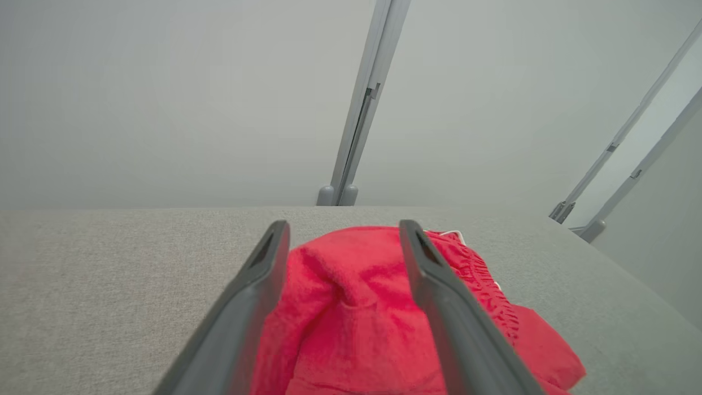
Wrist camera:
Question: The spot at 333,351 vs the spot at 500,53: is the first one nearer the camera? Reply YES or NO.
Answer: YES.

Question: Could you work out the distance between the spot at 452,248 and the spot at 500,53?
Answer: 64.1 cm.

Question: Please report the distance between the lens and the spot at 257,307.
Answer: 7.3 cm.

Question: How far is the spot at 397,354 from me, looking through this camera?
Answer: 12.4 cm.

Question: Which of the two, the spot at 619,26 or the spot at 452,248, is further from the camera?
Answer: The spot at 619,26.

